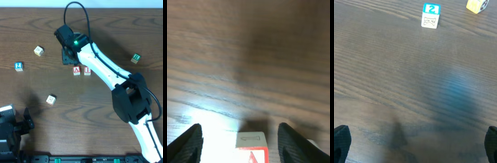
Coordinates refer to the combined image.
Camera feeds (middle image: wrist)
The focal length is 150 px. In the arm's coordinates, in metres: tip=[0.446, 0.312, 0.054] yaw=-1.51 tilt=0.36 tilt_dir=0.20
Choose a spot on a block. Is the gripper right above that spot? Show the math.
Block: pixel (252, 148)
Going straight down, the gripper lands at: (241, 109)
Error right in the picture ~ 0.011 m
Error up in the picture ~ -0.028 m
Picture right, in the arm's axes = (cos(yaw), sin(yaw)) = (cos(-1.51), sin(-1.51)) = (0.061, -0.998)
Picture up, in the arm's axes = (-sin(yaw), cos(yaw)) = (0.998, 0.061)
Move = error right * picture right + error up * picture up = 0.011 * (0.061, -0.998) + (-0.028) * (0.998, 0.061) = (-0.027, -0.013) m
New position = tip + move = (0.446, 0.312) + (-0.027, -0.013) = (0.419, 0.299) m
Distance to move = sqrt((-0.027)**2 + (-0.013)**2) = 0.030 m
Lined up (within 0.02 m)? 0.030 >= 0.02, so no
